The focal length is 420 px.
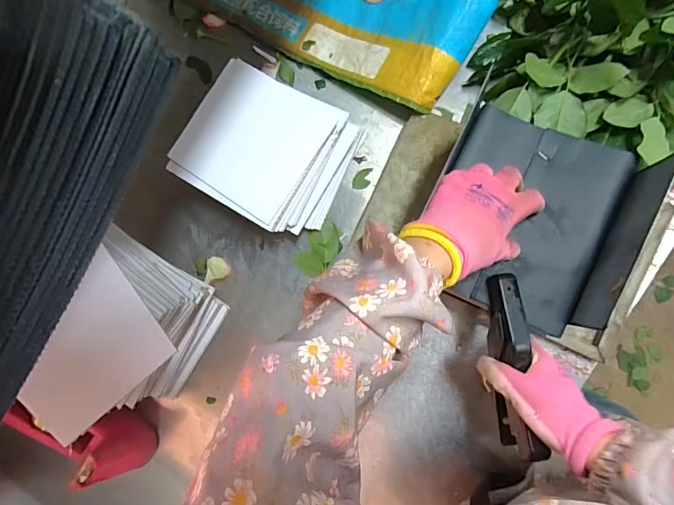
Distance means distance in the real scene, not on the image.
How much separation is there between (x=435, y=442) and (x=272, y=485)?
39.6cm

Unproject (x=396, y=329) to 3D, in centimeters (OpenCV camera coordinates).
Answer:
(4.1, 5.3, 28.5)

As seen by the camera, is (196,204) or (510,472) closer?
(510,472)

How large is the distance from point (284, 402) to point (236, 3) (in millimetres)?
624

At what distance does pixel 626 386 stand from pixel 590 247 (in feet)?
3.273

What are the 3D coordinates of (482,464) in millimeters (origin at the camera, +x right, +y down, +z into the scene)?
(184, 268, 526)

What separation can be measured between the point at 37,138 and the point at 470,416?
1.801 ft

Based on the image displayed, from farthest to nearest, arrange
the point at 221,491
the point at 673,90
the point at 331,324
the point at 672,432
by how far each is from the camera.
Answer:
the point at 673,90
the point at 672,432
the point at 331,324
the point at 221,491

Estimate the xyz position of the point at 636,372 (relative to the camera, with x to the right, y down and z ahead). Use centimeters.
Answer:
(84.0, 33.7, 116.8)

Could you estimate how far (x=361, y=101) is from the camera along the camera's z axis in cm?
59.2

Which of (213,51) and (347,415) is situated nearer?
(347,415)

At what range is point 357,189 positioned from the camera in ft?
1.914

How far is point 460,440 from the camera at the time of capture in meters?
0.533

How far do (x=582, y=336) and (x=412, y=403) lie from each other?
0.749 ft

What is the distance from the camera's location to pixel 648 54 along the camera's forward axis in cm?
45.8

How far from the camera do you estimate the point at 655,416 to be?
1154mm

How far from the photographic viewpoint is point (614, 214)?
0.430 meters

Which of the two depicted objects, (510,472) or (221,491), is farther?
(510,472)

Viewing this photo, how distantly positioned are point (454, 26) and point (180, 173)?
0.396 m

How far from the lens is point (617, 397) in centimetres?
116.4

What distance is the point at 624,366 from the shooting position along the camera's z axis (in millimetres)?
1176

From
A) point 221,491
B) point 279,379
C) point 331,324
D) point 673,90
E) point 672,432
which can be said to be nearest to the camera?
point 221,491

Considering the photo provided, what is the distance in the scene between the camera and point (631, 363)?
1.173 m
